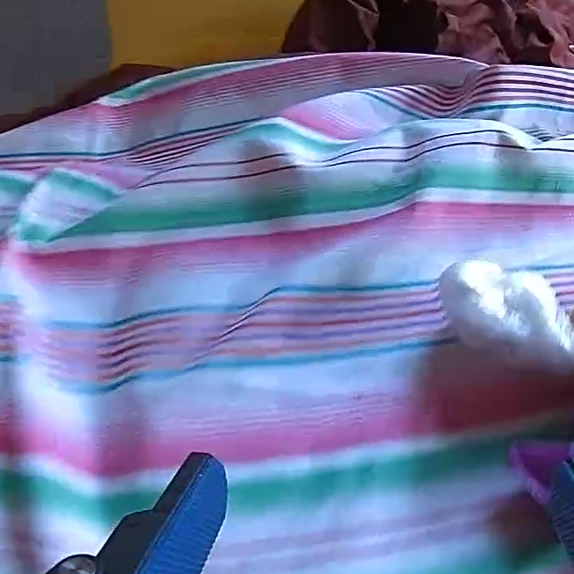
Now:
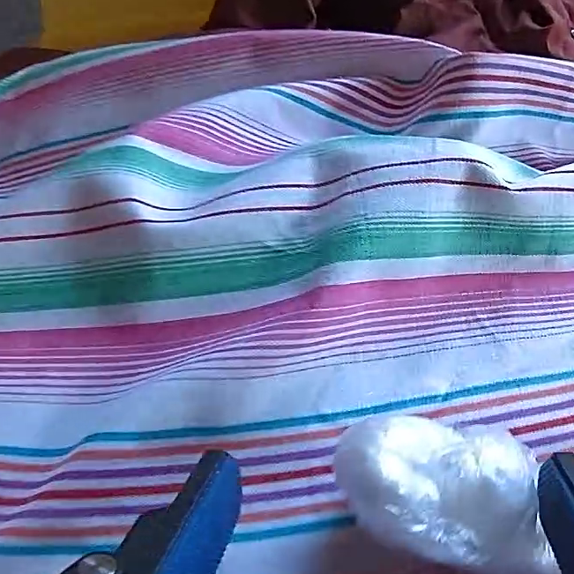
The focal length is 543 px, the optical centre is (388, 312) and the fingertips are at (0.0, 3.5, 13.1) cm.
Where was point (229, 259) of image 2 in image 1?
[354, 190]
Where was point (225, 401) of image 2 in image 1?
[363, 268]
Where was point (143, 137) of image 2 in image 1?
[283, 118]
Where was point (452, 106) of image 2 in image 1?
[485, 101]
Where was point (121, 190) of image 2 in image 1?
[277, 148]
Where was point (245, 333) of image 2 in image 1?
[368, 232]
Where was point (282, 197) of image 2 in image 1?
[384, 153]
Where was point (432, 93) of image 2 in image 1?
[470, 94]
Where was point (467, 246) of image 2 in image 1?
[503, 185]
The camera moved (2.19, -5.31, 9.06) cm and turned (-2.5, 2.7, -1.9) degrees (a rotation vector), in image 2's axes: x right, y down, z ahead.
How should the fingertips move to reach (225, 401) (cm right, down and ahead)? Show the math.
In image 1: (363, 268)
Lens distortion: small
Without the rotation = (363, 268) rotated by (2.5, -2.7, 1.9) degrees = (339, 243)
Parallax in y = 243 − 401 = -158 px
Pixels from centre = 243 − 312 = -69 px
Depth = (focal length × move down − pixels from centre × move ahead) ÷ parallax = (543 × (-5.31) − (-69) × 9.06) ÷ (-158) = (-2883.33 − (-625.14)) ÷ (-158) = -2258.19 ÷ (-158) = 14.3 cm
Right of the camera ≈ -4.5 cm
Down from the camera ≈ 2.5 cm
From the fingertips = (right, down, depth) − fingertips = (-4.5, 2.5, 14.3) − (0.0, 3.5, 13.1) = (-4.5, -1.0, 1.2) cm
Would the fingertips close on that exact spot? no
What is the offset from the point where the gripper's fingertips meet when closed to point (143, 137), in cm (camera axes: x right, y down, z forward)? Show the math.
In image 1: (283, 118)
Lens distortion: too large to triangulate
Depth by eye ≈ 16.7 cm
Right of the camera ≈ -8.5 cm
Down from the camera ≈ -6.1 cm
From the fingertips = (right, down, depth) − fingertips = (-8.5, -6.1, 16.7) − (0.0, 3.5, 13.1) = (-8.5, -9.6, 3.6) cm
Would the fingertips close on that exact spot? no
